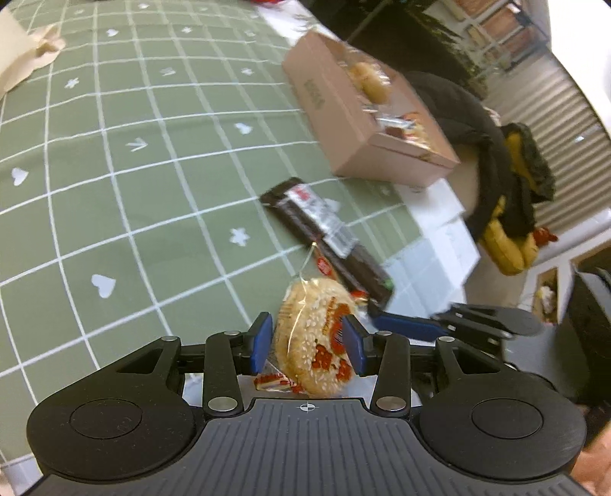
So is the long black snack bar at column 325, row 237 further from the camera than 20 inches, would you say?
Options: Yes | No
No
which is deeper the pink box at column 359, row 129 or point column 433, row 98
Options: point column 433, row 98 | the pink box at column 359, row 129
point column 433, row 98
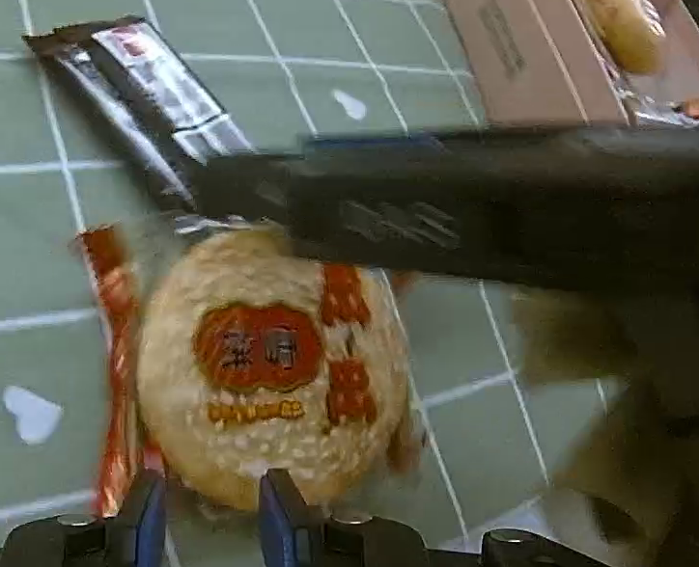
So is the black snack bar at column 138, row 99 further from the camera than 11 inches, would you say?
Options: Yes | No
No
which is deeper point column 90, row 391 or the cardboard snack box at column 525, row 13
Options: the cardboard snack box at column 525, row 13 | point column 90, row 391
the cardboard snack box at column 525, row 13
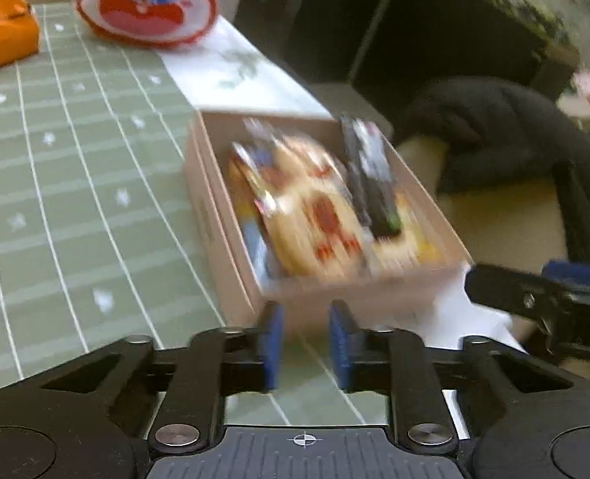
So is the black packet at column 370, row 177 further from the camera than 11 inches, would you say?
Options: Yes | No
Yes
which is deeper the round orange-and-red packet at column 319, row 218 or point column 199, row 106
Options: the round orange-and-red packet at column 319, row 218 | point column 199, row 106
point column 199, row 106
